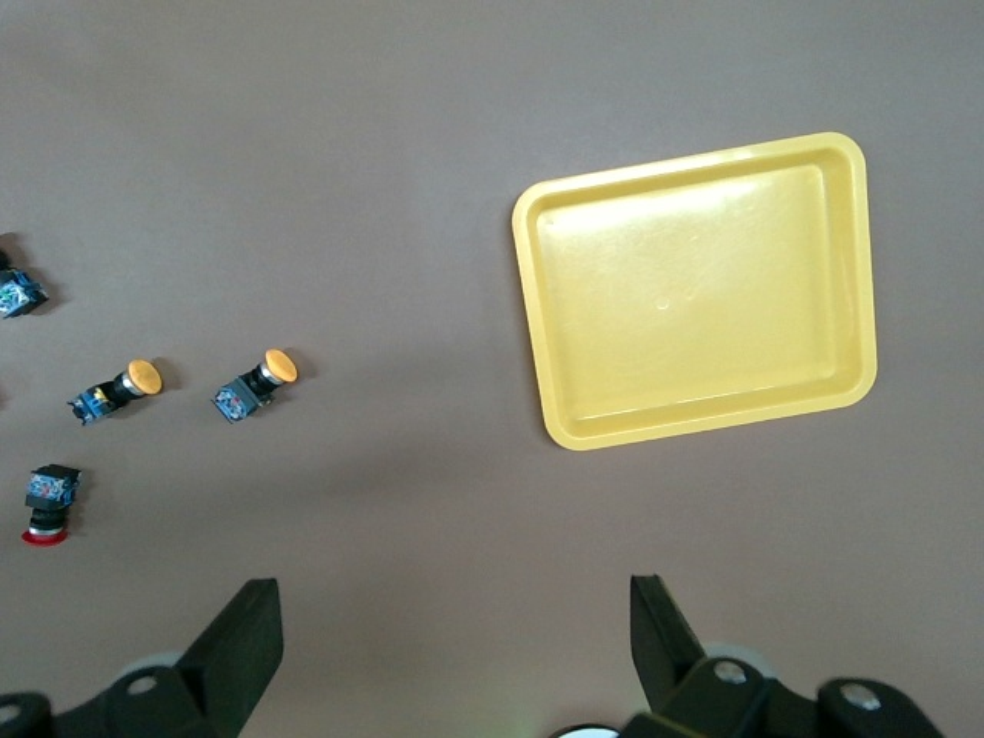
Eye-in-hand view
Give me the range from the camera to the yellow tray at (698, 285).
594 mm.
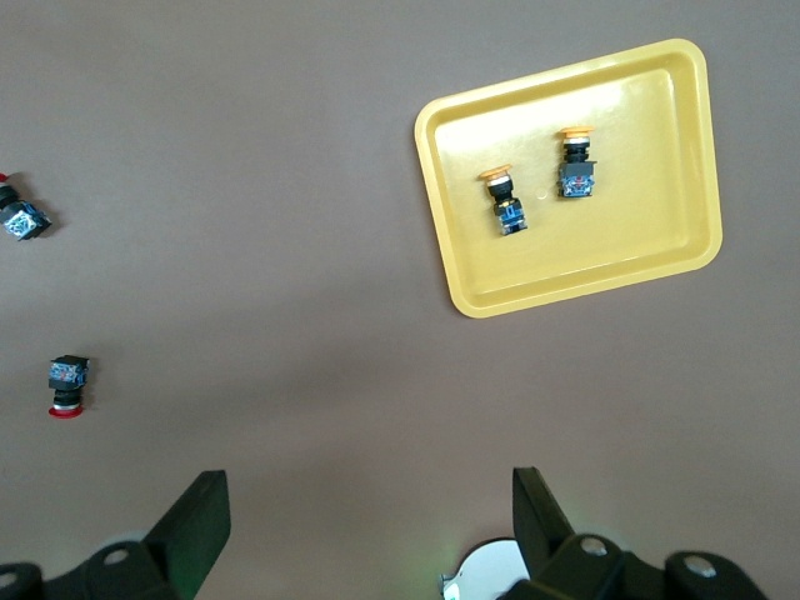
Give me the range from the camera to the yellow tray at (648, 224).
599 mm.
